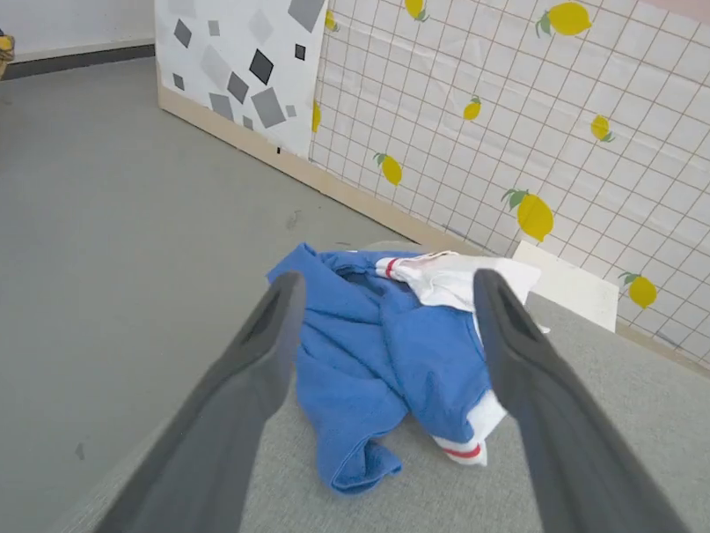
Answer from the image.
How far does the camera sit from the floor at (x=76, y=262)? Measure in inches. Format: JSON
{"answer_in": 33.5}
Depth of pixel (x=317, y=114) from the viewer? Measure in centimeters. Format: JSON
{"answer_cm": 104.6}
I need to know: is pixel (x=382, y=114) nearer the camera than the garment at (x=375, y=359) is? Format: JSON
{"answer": false}
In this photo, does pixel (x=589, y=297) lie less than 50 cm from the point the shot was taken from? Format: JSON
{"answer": false}
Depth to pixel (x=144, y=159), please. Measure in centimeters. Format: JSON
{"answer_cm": 116.1}
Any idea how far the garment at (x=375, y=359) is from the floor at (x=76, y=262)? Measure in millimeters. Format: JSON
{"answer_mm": 787}
